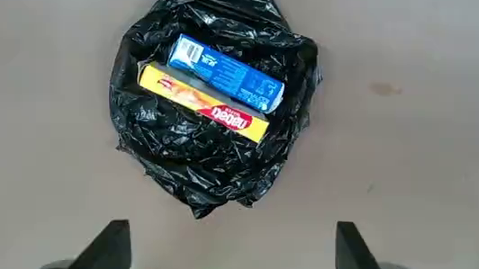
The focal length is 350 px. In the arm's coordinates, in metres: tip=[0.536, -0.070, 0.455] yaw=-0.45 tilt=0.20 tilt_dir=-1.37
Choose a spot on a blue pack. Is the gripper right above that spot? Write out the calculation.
Blue pack: at (225, 75)
Spot straight below the gripper: (220, 75)
Gap right in the picture: about 0.007 m
Gap up in the picture: about -0.001 m
Picture right, in the arm's axes = (cos(yaw), sin(yaw)) = (cos(-0.45), sin(-0.45)) = (0.900, -0.435)
Picture up, in the arm's axes = (-sin(yaw), cos(yaw)) = (0.435, 0.900)
Move = gap right * picture right + gap up * picture up = 0.007 * (0.900, -0.435) + (-0.001) * (0.435, 0.900) = (0.006, -0.004) m
New position = tip + move = (0.536, -0.070) + (0.006, -0.004) = (0.542, -0.074) m
Length of the move = sqrt(0.006^2 + (-0.004)^2) = 0.007 m
Lined up (within 0.02 m)? 0.007 < 0.02, so yes
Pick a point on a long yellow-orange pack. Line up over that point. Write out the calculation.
Long yellow-orange pack: at (203, 103)
Spot straight below the gripper: (220, 75)
Gap right in the picture: about -0.027 m
Gap up in the picture: about -0.035 m
Picture right, in the arm's axes = (cos(yaw), sin(yaw)) = (cos(-0.45), sin(-0.45)) = (0.900, -0.435)
Picture up, in the arm's axes = (-sin(yaw), cos(yaw)) = (0.435, 0.900)
Move = gap right * picture right + gap up * picture up = -0.027 * (0.900, -0.435) + (-0.035) * (0.435, 0.900) = (-0.040, -0.020) m
New position = tip + move = (0.536, -0.070) + (-0.040, -0.020) = (0.496, -0.090) m
Length of the move = sqrt((-0.040)^2 + (-0.020)^2) = 0.045 m
Lined up to begin with (within 0.02 m)? 0.045 >= 0.02, so no
